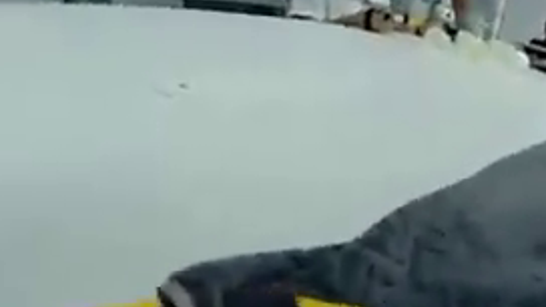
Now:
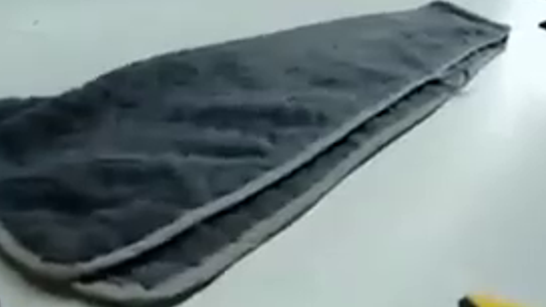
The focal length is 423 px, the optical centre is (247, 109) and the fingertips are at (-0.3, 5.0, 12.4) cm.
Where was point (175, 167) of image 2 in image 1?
out of view
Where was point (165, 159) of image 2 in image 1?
out of view
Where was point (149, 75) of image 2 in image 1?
[406, 240]
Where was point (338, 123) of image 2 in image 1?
out of view
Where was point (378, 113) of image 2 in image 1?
out of view
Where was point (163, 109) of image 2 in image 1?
[431, 293]
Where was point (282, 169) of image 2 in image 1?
out of view
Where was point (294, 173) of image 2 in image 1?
out of view
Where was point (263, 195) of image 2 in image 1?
out of view
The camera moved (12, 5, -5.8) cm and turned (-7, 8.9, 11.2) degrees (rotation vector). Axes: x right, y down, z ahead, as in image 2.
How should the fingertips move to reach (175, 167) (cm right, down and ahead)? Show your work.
Match in image 1: out of view, so can't triangulate
Depth ≈ 19.9 cm
Right of the camera = (x - centre x) · depth / focal length = (175 - 247) · 19.9 / 423 = -3.4 cm
Down from the camera = (y - centre y) · depth / focal length = (167 - 109) · 19.9 / 423 = 2.7 cm
Offset = (right, down, depth) - fingertips = (-3.4, 2.7, 19.9) - (-0.3, 5.0, 12.4) = (-3.1, -2.3, 7.5) cm
Between the fingers? no
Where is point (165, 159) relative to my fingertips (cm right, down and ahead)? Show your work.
Match in image 1: out of view, so can't triangulate
Depth ≈ 20.3 cm
Right of the camera = (x - centre x) · depth / focal length = (165 - 247) · 20.3 / 423 = -3.9 cm
Down from the camera = (y - centre y) · depth / focal length = (159 - 109) · 20.3 / 423 = 2.4 cm
Offset = (right, down, depth) - fingertips = (-3.9, 2.4, 20.3) - (-0.3, 5.0, 12.4) = (-3.6, -2.6, 7.9) cm
Between the fingers? no
